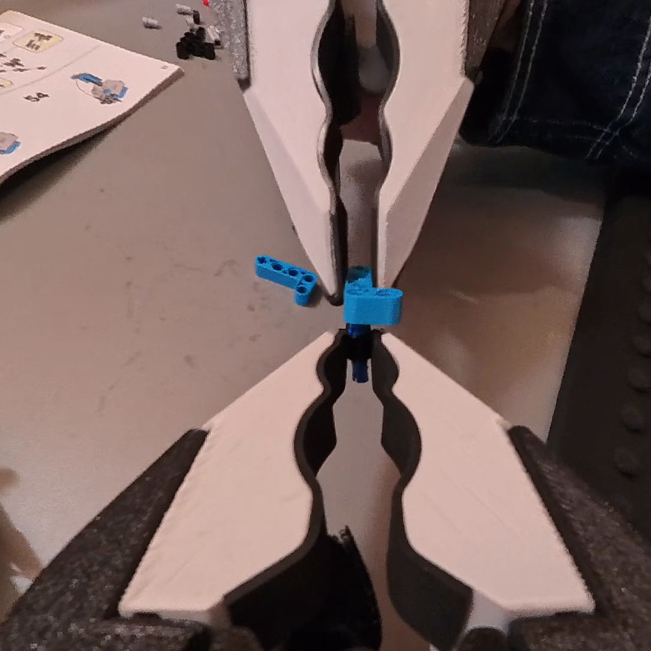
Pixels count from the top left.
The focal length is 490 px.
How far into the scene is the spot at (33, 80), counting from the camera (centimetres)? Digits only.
32.0
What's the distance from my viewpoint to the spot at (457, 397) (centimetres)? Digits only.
10.0
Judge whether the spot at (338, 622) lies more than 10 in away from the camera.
nope
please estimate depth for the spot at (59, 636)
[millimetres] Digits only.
59
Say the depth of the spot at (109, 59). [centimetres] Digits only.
34.8
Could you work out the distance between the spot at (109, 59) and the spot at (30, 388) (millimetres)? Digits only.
248
